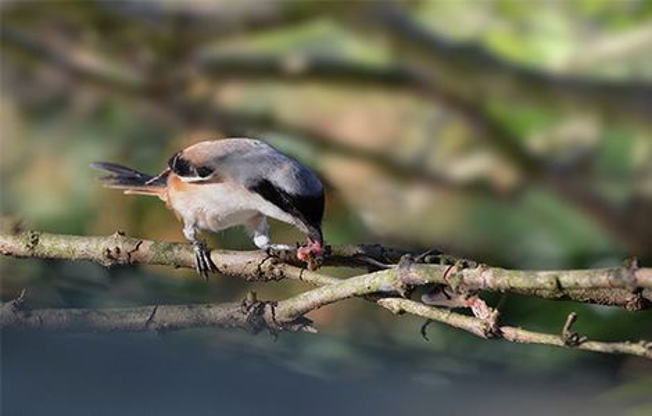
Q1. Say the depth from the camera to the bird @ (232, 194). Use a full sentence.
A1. In this image, the depth of the bird @ (232, 194) is roughly 119.1 cm.

